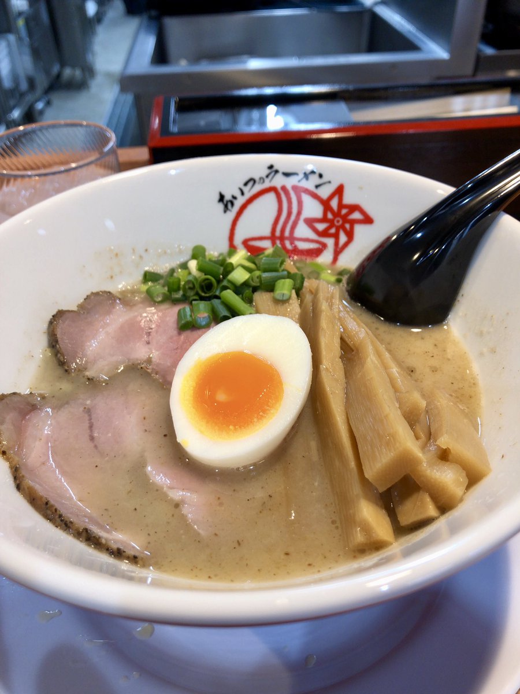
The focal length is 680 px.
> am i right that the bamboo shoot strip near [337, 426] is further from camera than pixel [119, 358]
nope
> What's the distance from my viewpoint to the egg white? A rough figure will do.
Its depth is about 22 centimetres.
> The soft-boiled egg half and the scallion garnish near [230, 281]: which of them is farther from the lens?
That's the scallion garnish.
